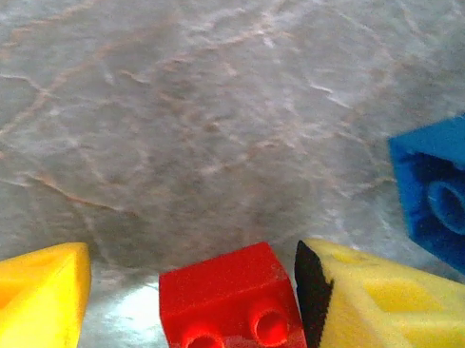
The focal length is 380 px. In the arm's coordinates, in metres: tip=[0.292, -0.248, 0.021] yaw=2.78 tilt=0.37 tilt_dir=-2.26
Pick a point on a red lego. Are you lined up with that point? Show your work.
Red lego: pixel (231, 300)
Spot straight below the gripper: (184, 244)
Offset right in the image ≈ 0.008 m
Offset up in the image ≈ -0.004 m
Image right, in the arm's axes = (cos(yaw), sin(yaw)) = (cos(2.78), sin(2.78)) = (-0.935, 0.354)
Image up, in the arm's axes = (-sin(yaw), cos(yaw)) = (-0.354, -0.935)
Move = offset right * image right + offset up * image up = 0.008 * (-0.935, 0.354) + (-0.004) * (-0.354, -0.935) = (-0.006, 0.007) m
Target = tip + move = (0.292, -0.248) + (-0.006, 0.007) = (0.286, -0.241) m
Distance to move = sqrt((-0.006)^2 + 0.007^2) = 0.009 m
Lined up (within 0.02 m)? 0.009 < 0.02, so yes
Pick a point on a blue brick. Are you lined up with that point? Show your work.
Blue brick: pixel (459, 230)
Spot straight below the gripper: (184, 244)
Offset right in the image ≈ 0.064 m
Offset up in the image ≈ 0.008 m
Image right, in the arm's axes = (cos(yaw), sin(yaw)) = (cos(2.78), sin(2.78)) = (-0.935, 0.354)
Image up, in the arm's axes = (-sin(yaw), cos(yaw)) = (-0.354, -0.935)
Move = offset right * image right + offset up * image up = 0.064 * (-0.935, 0.354) + 0.008 * (-0.354, -0.935) = (-0.063, 0.015) m
Target = tip + move = (0.292, -0.248) + (-0.063, 0.015) = (0.229, -0.233) m
Distance to move = sqrt((-0.063)^2 + 0.015^2) = 0.065 m
Lined up (within 0.02 m)? 0.065 >= 0.02, so no
